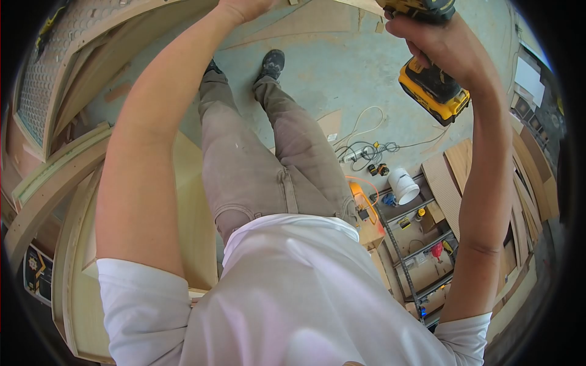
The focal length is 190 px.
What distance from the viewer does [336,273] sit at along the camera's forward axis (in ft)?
0.68

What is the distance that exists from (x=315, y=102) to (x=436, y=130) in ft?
4.85

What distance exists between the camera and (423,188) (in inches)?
80.22

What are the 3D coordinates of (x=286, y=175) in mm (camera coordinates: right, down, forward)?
(5, -14, 462)

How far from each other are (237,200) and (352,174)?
1496 mm

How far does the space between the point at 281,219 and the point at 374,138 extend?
1.34 metres

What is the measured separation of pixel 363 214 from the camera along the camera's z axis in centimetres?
159.0

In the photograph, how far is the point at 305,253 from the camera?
25.1cm

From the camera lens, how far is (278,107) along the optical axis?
683 mm

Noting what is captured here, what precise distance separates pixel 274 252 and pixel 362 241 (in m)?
1.55

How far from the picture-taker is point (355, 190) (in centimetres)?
159.3

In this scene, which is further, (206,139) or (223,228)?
(206,139)

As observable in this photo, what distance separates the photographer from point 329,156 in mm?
497

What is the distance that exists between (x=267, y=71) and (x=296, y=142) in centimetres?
52.5

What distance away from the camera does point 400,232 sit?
1981mm

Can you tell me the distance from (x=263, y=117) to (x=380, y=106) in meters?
0.86

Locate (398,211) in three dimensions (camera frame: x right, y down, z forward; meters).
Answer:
(1.550, 0.420, 2.211)

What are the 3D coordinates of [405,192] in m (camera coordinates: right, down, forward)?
(1.208, 0.116, 1.603)

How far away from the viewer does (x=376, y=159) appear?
158.8cm
